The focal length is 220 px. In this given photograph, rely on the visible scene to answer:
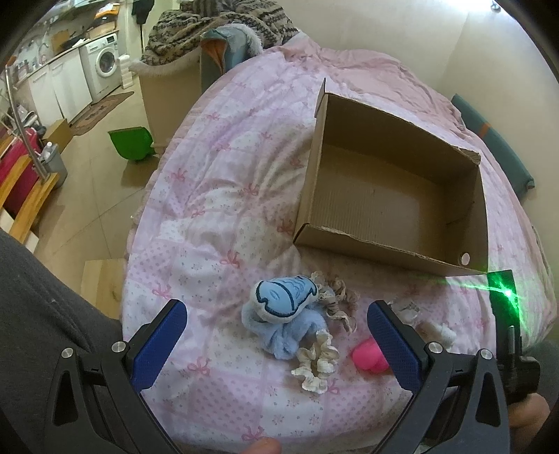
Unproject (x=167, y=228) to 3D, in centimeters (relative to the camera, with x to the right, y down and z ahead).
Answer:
(-14.8, -1.2, 26.6)

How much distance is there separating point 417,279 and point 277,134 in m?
0.347

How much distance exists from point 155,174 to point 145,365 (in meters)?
0.312

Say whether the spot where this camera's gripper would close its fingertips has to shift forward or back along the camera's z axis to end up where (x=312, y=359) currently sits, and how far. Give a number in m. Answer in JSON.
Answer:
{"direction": "forward", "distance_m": 0.052}

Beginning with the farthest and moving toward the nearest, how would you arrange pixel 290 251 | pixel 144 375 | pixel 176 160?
pixel 176 160
pixel 290 251
pixel 144 375

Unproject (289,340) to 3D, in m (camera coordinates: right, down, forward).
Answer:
(0.012, 0.097, 0.187)

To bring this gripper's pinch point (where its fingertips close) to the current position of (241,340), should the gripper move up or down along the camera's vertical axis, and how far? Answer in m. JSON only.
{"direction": "down", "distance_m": 0.071}

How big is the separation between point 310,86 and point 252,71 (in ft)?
0.741

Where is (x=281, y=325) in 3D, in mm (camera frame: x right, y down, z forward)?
(4, 82, 189)

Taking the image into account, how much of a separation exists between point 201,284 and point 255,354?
95mm

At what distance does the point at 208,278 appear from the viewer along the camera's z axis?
227 mm

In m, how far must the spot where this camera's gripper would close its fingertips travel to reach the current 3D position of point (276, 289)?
0.048

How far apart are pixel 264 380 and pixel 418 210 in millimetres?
335

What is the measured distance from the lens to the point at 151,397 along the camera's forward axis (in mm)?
142

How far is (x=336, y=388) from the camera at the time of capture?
0.173 m

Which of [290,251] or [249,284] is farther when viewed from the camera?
[290,251]

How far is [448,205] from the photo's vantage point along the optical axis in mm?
302

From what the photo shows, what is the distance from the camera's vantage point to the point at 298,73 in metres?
0.611

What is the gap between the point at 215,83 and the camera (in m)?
0.376

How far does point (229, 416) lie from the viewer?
5.69 inches

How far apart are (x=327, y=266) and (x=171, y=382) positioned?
0.221 meters

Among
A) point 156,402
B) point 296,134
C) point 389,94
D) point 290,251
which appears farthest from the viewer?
point 389,94

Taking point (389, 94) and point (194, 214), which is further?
point (389, 94)

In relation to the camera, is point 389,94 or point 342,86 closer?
point 342,86

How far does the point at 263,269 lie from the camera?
0.788ft

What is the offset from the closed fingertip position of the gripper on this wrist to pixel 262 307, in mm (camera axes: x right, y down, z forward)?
(-12, 22, 37)

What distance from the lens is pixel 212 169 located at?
12.16 inches
